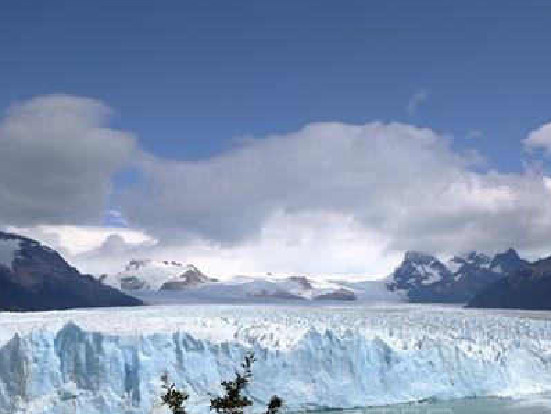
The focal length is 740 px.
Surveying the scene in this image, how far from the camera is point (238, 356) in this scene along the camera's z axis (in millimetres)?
20524

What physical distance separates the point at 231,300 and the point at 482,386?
36.1 metres

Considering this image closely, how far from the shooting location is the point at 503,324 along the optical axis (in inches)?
1063

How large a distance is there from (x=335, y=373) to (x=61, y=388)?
7506 mm

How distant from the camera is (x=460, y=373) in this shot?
74.4 feet

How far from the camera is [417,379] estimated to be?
2196cm

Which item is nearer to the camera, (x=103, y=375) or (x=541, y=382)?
(x=103, y=375)

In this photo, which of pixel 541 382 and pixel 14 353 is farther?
pixel 541 382

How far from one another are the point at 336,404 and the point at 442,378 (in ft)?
12.4

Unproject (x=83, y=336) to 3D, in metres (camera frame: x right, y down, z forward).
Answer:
(-5.10, 3.46, 19.63)

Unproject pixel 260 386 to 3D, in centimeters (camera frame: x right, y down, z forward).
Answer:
(-42, 496, 2012)

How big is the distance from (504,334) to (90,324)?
13708 millimetres

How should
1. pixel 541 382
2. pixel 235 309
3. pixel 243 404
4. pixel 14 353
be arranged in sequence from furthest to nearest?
1. pixel 235 309
2. pixel 541 382
3. pixel 14 353
4. pixel 243 404

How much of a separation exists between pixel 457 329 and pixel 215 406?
70.4 feet

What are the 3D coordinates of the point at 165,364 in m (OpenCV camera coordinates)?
(-2.97, 4.27, 19.86)

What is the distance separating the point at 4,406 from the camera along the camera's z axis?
62.4ft

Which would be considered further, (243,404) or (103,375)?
(103,375)

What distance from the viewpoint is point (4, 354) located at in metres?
19.3

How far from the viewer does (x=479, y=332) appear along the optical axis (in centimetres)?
2457

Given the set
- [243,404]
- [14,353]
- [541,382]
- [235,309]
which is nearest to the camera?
[243,404]

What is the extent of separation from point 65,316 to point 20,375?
16.3ft

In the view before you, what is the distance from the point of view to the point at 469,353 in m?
22.9

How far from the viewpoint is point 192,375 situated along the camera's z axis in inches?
795
